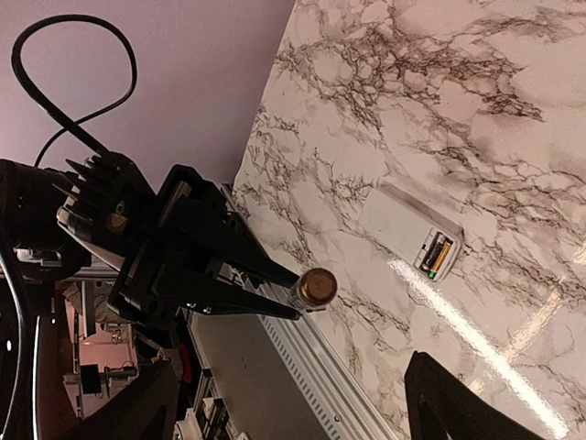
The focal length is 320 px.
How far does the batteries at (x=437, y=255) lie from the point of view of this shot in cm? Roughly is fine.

29 cm.

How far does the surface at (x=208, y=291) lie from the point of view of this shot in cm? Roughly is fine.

16 cm.

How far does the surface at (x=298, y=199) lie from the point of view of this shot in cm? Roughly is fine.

53 cm.

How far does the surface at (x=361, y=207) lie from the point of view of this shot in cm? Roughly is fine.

40 cm.

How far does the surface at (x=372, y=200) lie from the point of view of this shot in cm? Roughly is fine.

37 cm.

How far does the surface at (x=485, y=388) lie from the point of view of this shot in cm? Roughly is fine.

24 cm.

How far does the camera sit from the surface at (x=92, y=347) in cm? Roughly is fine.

294 cm.

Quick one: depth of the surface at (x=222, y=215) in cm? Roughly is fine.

22 cm.

